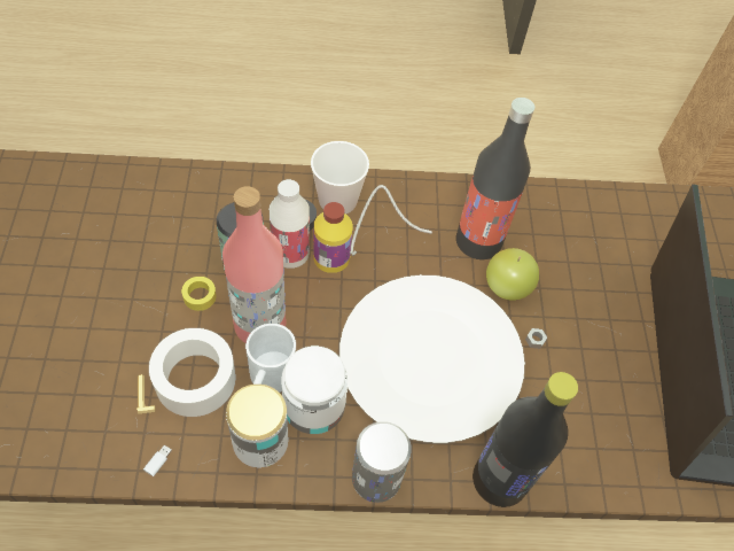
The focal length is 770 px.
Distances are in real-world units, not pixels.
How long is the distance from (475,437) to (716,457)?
1.086 ft

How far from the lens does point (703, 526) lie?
5.751 feet

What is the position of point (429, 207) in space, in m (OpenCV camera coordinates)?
(0.103, -0.113, 1.278)

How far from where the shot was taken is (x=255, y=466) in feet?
3.340

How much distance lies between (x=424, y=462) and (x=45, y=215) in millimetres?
702

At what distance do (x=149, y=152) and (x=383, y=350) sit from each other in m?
1.364

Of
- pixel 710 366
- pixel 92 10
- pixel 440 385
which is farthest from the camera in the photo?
pixel 92 10

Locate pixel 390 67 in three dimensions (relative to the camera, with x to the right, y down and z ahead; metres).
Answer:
(0.075, -0.668, 2.485)

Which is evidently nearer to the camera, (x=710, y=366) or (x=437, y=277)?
(x=710, y=366)

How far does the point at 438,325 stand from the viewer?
3.788 ft

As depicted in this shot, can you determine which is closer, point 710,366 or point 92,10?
point 710,366

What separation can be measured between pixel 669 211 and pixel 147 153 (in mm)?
1488

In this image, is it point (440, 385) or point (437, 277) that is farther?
point (437, 277)

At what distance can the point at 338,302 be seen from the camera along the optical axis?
116.9 centimetres

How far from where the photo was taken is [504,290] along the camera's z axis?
3.767ft

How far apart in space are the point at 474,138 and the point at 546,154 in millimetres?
222

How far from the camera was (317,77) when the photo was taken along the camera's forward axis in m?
2.438

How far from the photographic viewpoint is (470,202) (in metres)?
1.143

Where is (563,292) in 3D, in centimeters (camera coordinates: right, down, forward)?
(30.6, 2.6, 120.6)

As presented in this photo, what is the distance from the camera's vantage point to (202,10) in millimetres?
2569

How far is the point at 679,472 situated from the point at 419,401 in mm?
358

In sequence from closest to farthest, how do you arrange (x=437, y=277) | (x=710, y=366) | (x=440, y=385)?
1. (x=710, y=366)
2. (x=440, y=385)
3. (x=437, y=277)

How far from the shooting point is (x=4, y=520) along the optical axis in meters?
1.660
